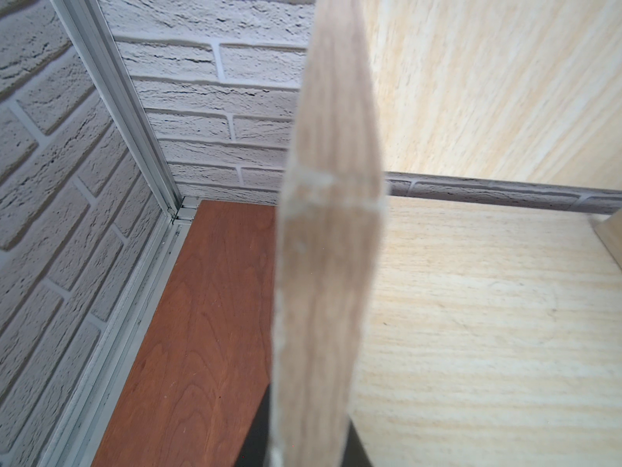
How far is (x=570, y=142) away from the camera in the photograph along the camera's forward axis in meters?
0.14

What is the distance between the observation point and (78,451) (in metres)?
0.31

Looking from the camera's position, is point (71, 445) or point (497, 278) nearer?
point (497, 278)

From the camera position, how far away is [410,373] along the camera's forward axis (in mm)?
121

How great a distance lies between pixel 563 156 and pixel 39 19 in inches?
18.76

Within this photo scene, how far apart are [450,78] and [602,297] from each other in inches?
5.66

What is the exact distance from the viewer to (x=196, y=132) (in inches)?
17.14

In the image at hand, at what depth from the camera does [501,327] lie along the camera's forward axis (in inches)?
5.31

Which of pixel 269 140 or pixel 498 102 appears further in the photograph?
pixel 269 140

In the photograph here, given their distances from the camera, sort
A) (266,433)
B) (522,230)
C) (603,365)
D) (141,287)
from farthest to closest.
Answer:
(141,287), (522,230), (603,365), (266,433)

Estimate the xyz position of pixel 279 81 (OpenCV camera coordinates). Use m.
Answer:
(-0.045, -0.197, 0.366)

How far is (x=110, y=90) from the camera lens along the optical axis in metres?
0.36

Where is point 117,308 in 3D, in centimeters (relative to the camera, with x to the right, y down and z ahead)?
(-31.8, 11.5, 41.4)

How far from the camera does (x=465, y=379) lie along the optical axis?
0.12 m

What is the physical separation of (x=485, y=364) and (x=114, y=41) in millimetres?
504

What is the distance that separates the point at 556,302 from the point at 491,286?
0.03 meters

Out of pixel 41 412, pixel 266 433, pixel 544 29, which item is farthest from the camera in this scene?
pixel 41 412

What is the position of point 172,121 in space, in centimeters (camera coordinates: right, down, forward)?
(-22.8, -17.1, 42.4)

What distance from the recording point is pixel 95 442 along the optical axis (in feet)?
1.02

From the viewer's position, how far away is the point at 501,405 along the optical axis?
4.56 inches

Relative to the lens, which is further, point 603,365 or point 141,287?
point 141,287

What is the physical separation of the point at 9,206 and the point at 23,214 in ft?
0.05

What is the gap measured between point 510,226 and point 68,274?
47.7 centimetres
